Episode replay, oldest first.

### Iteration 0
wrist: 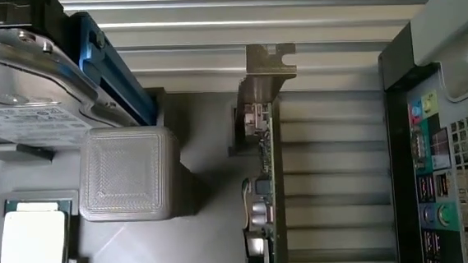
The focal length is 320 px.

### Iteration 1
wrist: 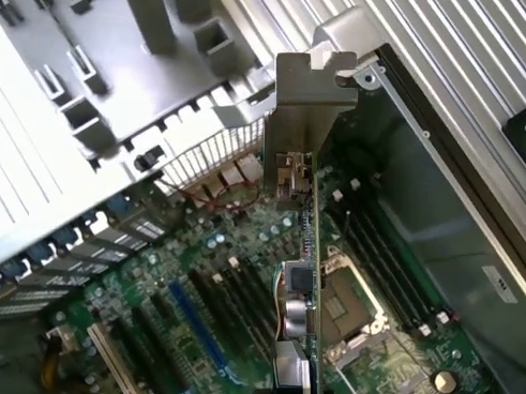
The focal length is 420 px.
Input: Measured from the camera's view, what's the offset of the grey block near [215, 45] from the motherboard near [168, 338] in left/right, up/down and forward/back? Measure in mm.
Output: 41 mm right / 290 mm up / 30 mm forward
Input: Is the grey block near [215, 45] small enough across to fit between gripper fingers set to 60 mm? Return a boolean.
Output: true
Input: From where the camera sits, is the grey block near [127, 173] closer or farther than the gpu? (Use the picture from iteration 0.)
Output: closer
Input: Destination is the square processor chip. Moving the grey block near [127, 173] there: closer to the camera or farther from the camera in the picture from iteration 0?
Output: farther
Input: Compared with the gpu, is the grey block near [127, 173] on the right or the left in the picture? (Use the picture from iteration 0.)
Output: left
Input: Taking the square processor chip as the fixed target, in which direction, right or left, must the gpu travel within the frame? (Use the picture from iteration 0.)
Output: left
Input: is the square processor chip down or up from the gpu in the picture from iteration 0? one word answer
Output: down
